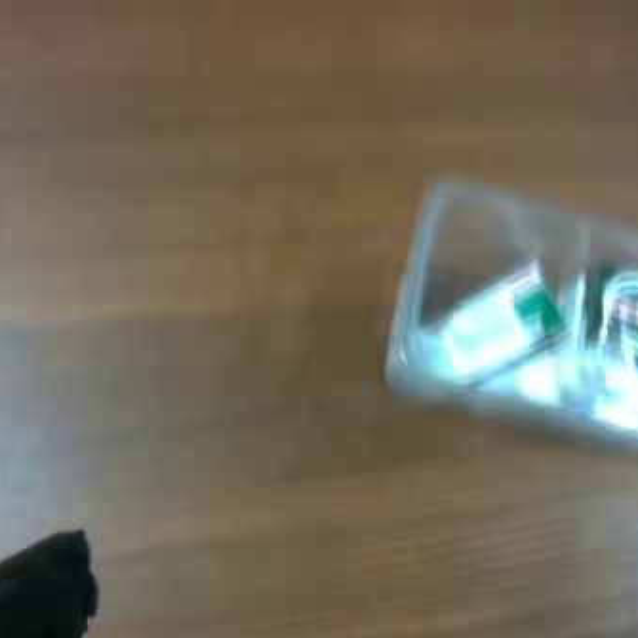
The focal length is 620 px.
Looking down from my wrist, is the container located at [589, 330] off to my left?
no

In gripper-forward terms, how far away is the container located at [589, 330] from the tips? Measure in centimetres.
32.9

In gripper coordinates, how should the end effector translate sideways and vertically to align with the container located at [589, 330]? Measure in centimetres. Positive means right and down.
(13.8, 11.2)

